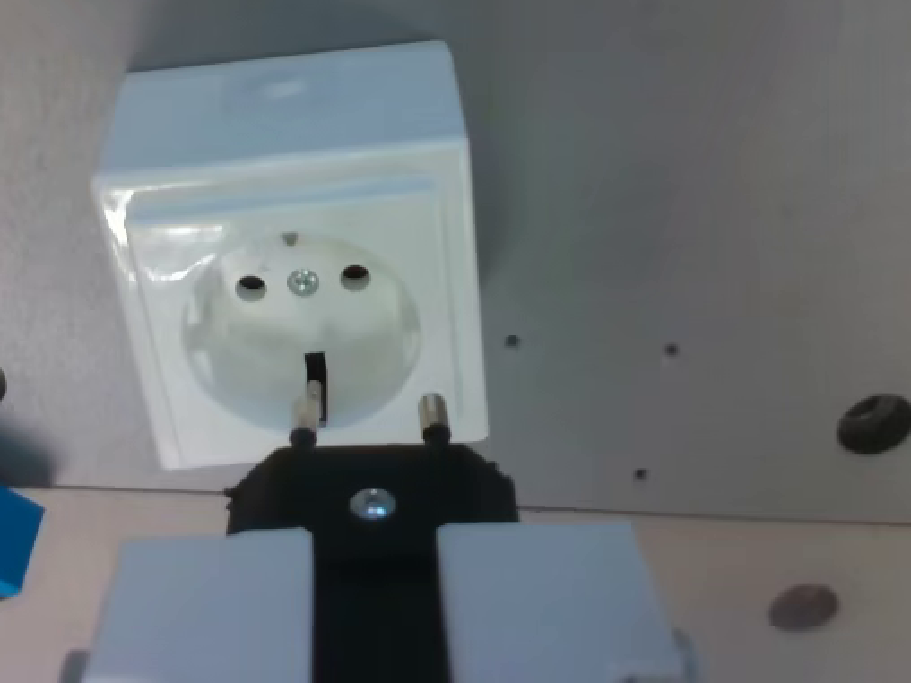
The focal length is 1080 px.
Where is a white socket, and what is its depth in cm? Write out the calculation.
Location: (282, 198)
Edges: (115, 274), (471, 239)
Apparent size = √((471 - 115)² + (274 - 239)²) = 358 px
Actual size ≈ 5.9 cm
Distance = focal length · actual size / apparent size = 1080 · 5.9 / 358 = 17.8 cm
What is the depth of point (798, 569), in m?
0.277
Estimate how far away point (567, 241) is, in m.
0.230
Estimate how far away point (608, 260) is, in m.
0.232
